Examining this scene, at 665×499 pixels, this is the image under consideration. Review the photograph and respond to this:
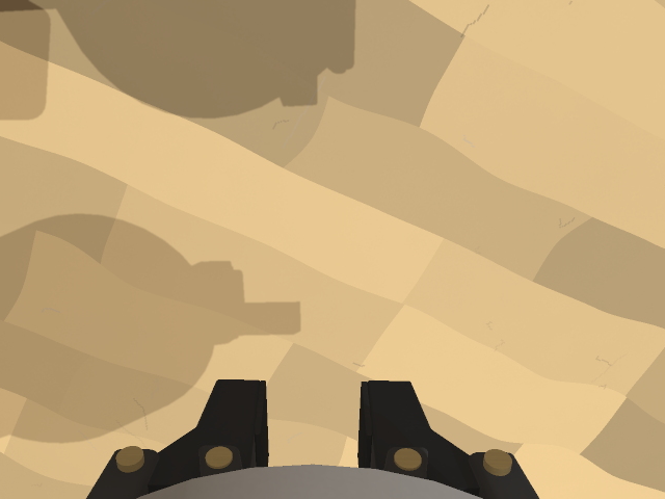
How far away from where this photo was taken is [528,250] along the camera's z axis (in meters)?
0.23

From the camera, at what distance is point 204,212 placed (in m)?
0.21

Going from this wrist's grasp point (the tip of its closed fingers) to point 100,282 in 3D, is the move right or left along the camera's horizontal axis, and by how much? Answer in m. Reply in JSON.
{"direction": "left", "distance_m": 0.077}

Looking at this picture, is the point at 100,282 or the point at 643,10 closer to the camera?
the point at 643,10

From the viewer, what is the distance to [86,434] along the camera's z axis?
24.9 centimetres

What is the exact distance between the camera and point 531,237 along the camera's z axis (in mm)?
230

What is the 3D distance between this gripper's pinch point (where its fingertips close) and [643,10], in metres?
0.16

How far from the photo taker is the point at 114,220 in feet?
0.69

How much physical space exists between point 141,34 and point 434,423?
0.18m

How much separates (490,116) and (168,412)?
16.2 centimetres

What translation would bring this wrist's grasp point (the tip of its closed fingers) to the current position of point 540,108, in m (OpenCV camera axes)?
(0.071, -0.081, 0.074)

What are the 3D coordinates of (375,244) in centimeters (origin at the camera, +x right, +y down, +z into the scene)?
(1.5, -0.2, 22.5)

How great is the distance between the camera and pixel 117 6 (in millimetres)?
183

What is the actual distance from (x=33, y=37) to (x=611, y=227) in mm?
199

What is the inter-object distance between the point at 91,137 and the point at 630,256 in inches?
7.52

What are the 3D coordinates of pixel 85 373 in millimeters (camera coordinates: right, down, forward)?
(-93, 47, 237)

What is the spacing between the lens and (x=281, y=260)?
224 millimetres

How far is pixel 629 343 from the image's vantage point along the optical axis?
25.4 cm

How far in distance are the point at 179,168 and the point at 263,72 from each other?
0.136 ft

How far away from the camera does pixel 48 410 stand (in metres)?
0.24

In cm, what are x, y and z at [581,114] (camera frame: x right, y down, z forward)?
(8.1, -4.4, 21.2)

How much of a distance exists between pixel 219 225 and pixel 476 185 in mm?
88
